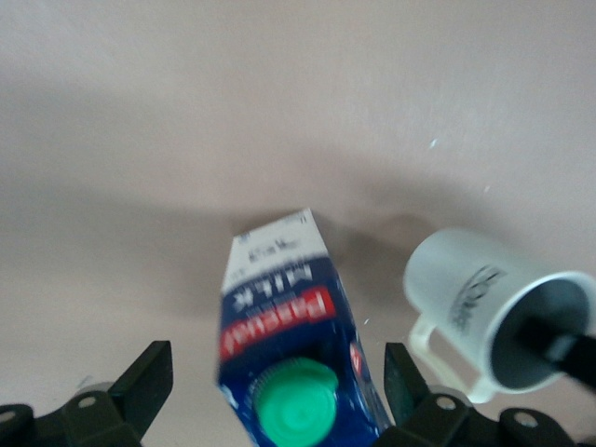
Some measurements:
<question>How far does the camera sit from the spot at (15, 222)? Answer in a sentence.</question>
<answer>It's 11.8 in away.</answer>
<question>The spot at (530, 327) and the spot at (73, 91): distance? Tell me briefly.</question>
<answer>Around 14.2 in, point to point.</answer>
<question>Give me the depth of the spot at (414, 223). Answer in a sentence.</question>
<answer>Its depth is about 13.2 in.</answer>
